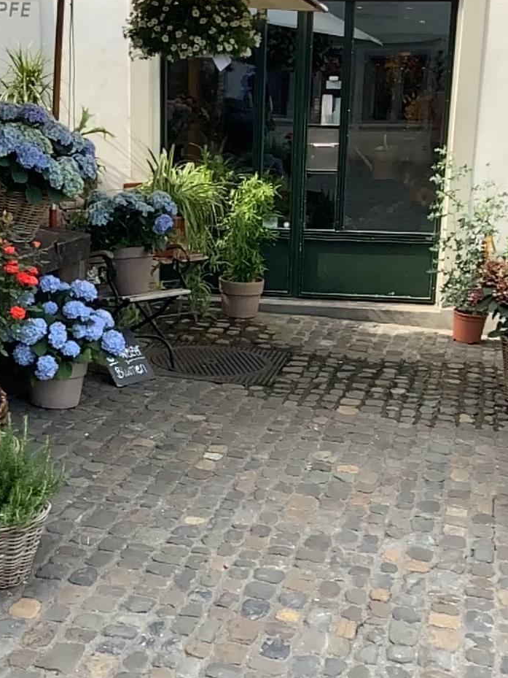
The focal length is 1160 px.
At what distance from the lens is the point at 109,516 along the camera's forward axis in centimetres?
412

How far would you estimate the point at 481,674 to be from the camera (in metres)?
3.22

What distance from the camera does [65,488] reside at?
4357 mm

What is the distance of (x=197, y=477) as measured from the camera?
4554 mm

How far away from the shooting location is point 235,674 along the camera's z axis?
3117 mm

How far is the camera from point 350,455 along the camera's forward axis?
16.1 ft

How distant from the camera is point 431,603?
11.9 feet

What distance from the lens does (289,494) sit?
4456 millimetres
